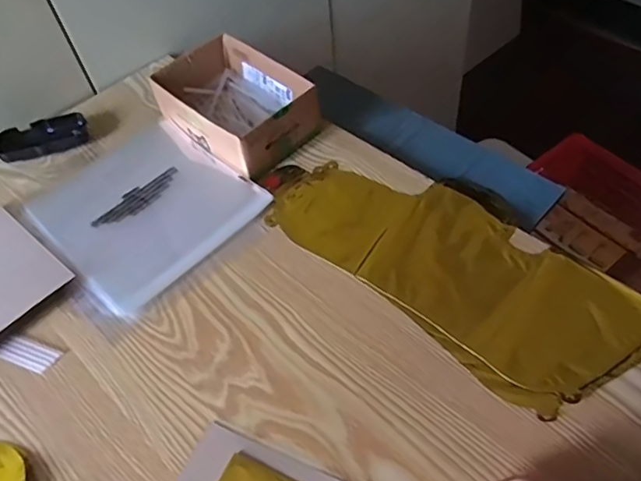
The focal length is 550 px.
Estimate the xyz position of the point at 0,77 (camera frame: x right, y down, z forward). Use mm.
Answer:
(-420, -214, 734)

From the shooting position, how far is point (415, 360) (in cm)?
50.5

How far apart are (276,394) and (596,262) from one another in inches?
30.02

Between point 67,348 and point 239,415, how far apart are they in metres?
0.192

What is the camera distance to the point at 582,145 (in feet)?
3.440

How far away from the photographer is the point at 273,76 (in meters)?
0.712

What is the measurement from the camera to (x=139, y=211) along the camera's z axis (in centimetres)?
64.4

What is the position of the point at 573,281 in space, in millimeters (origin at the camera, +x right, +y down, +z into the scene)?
(252, 40, 541)

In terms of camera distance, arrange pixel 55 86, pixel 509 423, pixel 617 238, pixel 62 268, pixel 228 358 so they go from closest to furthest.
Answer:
1. pixel 509 423
2. pixel 228 358
3. pixel 62 268
4. pixel 55 86
5. pixel 617 238

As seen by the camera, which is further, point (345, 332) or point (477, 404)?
point (345, 332)

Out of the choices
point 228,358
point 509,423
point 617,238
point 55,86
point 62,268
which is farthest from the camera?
point 617,238

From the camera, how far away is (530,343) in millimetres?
500

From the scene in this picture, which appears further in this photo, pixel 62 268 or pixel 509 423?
pixel 62 268

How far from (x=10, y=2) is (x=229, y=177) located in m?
0.367

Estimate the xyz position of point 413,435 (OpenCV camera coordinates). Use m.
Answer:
(0.079, 0.164, 0.464)

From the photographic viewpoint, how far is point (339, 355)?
1.688 feet

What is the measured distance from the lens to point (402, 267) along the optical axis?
22.39 inches

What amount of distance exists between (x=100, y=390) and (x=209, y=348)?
0.105 metres

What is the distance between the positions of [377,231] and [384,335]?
0.125 metres

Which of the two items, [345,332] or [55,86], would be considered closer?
[345,332]

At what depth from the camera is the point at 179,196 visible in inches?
25.67

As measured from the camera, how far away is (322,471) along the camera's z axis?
1.478ft

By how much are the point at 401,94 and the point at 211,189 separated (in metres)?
0.957
